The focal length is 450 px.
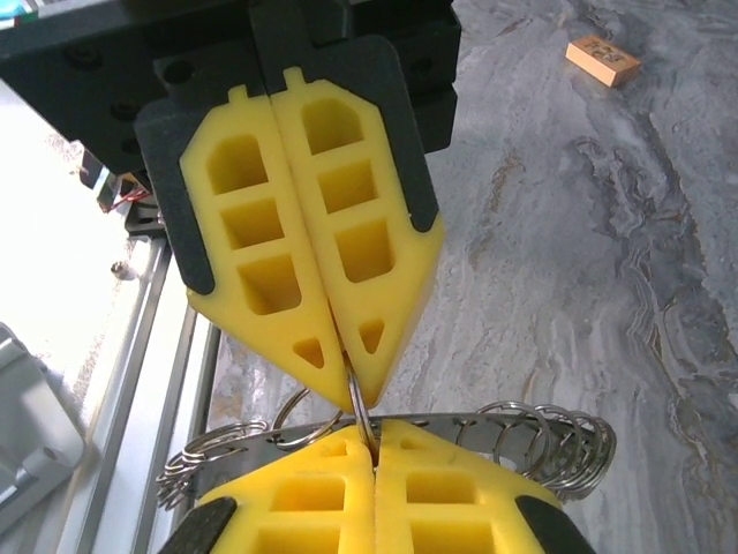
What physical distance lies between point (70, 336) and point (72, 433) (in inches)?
3.05

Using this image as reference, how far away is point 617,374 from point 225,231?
0.792ft

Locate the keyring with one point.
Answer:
(542, 433)

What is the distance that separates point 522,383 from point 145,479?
213mm

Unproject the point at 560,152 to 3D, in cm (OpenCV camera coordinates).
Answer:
(15.0, -9.8, 35.3)

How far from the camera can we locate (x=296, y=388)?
26.2cm

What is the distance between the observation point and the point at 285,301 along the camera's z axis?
0.097m

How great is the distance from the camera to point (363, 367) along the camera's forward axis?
0.282 feet

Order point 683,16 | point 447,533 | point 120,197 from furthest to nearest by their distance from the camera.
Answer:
point 683,16 > point 120,197 > point 447,533

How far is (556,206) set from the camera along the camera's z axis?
32.3 centimetres

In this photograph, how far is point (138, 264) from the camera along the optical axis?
32.6 cm

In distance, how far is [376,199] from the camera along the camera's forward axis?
8.7cm

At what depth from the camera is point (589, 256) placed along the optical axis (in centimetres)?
29.6

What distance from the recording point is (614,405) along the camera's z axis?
0.788ft

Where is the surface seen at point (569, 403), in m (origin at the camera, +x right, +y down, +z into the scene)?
(0.108, 0.068, 0.243)

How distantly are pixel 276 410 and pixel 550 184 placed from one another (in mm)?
251

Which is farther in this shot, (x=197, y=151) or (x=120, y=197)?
(x=120, y=197)

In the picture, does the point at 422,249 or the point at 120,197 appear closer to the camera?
the point at 422,249
